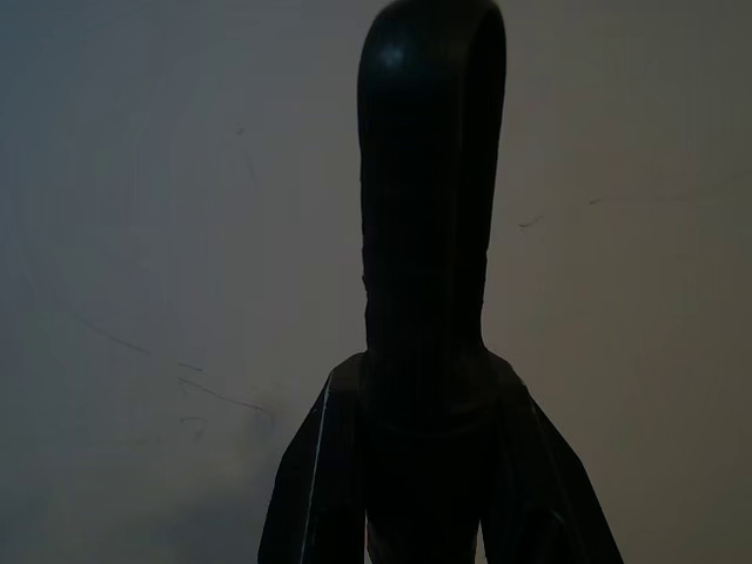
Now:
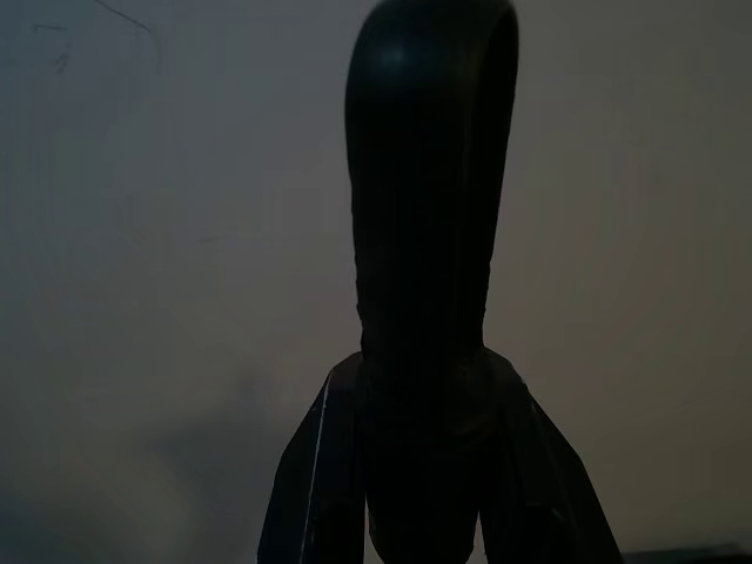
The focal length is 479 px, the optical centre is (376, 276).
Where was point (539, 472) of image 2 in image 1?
on the gripper
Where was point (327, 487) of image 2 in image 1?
on the gripper
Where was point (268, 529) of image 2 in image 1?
on the gripper
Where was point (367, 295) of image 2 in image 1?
on the gripper
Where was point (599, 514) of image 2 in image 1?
on the gripper
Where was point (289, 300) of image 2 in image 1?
hidden
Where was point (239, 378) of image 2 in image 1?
out of view
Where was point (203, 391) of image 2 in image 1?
out of view
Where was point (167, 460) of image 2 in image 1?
out of view
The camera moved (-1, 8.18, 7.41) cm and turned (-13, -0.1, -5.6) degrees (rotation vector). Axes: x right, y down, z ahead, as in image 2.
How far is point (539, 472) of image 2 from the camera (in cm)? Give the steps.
Match in image 1: it moves with the camera, so can't triangulate
Depth by eye ≈ 6.7 cm
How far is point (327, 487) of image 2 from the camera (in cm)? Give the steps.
Match in image 1: it moves with the camera, so can't triangulate
Depth by eye ≈ 6.5 cm
